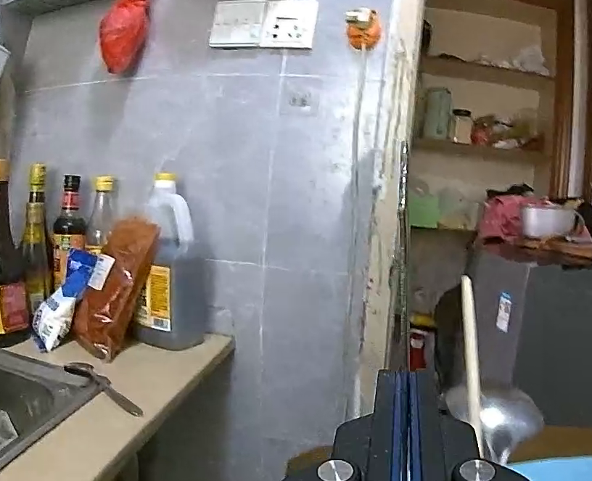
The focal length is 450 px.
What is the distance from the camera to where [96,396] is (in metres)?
0.456

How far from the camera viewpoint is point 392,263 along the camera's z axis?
680 mm

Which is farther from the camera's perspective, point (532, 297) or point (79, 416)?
point (532, 297)

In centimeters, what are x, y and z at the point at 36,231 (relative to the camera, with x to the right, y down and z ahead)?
(-43.7, -2.1, 65.3)

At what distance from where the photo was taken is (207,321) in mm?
716

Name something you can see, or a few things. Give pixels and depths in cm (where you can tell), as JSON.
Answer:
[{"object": "doorway", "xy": [564, 141], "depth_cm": 167.2}, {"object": "spoon", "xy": [107, 389], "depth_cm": 47.0}, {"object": "ladle", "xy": [505, 417], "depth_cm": 15.4}, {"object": "wooden stick", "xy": [472, 360]}]

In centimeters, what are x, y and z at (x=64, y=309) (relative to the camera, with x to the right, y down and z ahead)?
(-34.9, 9.2, 59.3)

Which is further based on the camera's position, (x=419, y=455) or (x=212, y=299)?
(x=212, y=299)

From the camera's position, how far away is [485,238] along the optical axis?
1611 mm

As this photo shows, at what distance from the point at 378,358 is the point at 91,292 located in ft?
1.495

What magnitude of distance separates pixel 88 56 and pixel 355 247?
609 millimetres

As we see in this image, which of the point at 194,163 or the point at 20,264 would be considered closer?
the point at 20,264

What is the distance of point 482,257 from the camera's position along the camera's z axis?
50.00 inches

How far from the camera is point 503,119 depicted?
73.16 inches

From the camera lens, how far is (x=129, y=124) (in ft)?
2.349

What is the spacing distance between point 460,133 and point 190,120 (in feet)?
4.880

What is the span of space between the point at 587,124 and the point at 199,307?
1743mm

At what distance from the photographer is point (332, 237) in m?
0.674
